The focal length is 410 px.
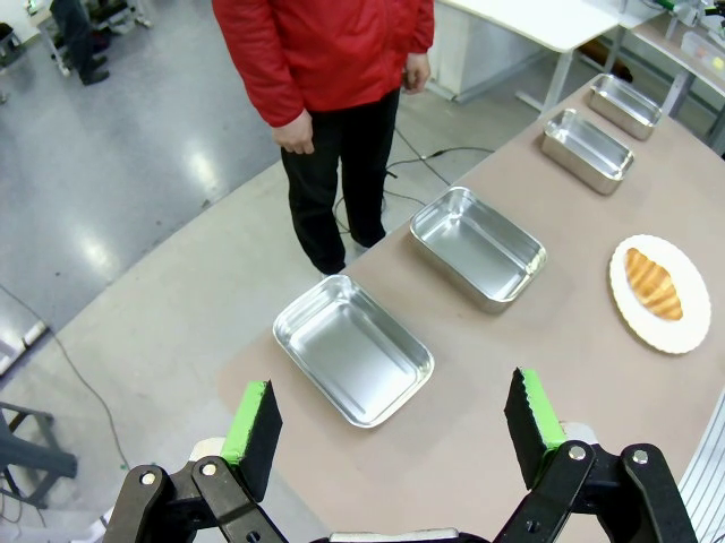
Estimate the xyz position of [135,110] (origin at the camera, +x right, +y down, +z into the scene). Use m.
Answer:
(-1.511, -1.114, 2.286)

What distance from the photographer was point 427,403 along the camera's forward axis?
0.50 meters

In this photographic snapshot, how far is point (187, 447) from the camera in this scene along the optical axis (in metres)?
1.29

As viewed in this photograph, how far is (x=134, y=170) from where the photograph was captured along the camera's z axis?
199.1 cm

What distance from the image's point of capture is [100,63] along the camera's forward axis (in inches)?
105.31

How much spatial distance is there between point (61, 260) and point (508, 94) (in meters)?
2.66

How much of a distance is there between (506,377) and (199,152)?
6.630 feet

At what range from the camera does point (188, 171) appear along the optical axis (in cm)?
196.0

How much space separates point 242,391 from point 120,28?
4.16 meters

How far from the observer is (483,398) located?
0.50m

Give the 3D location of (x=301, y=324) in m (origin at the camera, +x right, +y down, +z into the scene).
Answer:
(-0.082, 0.062, 0.545)

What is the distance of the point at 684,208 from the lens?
0.66 meters

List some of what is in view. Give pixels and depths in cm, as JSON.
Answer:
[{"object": "bread", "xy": [654, 283], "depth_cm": 53.3}]

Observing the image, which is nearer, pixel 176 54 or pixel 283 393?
pixel 283 393

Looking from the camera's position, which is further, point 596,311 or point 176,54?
point 176,54

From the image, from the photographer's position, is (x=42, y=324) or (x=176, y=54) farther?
(x=176, y=54)

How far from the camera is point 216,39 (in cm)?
270.4

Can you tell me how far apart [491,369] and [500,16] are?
1.13 m
